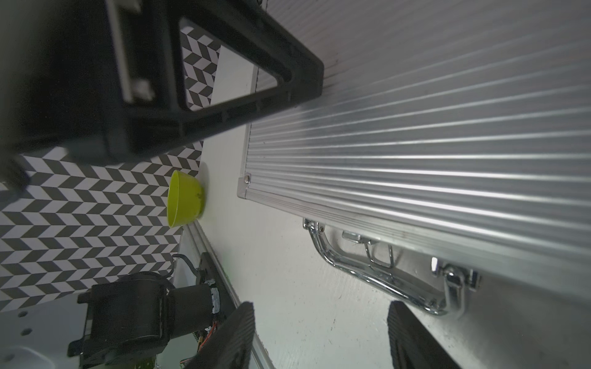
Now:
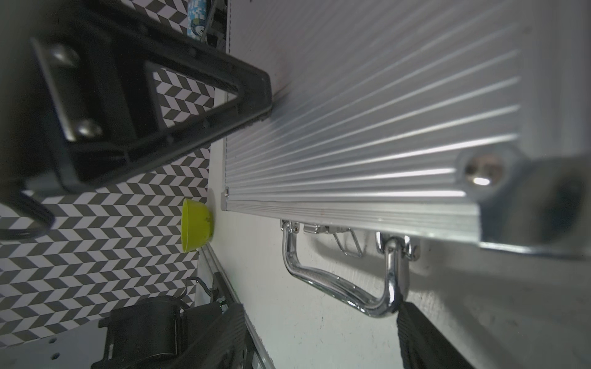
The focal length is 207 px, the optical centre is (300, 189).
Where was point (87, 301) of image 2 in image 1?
[53, 267]
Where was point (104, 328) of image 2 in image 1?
[84, 305]
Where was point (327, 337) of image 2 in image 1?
[338, 339]
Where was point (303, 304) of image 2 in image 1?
[311, 302]
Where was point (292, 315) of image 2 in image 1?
[296, 310]
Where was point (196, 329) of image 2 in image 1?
[183, 311]
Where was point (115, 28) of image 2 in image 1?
out of view
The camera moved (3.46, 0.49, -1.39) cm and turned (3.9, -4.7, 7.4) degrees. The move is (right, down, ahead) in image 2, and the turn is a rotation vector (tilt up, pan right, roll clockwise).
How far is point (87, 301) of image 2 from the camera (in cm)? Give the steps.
Same point in image 1: (53, 267)
Lens distortion: small, but non-square pixels can throw off triangulation
Estimated depth ~ 50.1 cm
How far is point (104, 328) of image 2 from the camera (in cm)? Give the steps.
Same point in image 1: (84, 305)
Lens distortion: small, but non-square pixels can throw off triangulation
Estimated depth ~ 24.6 cm
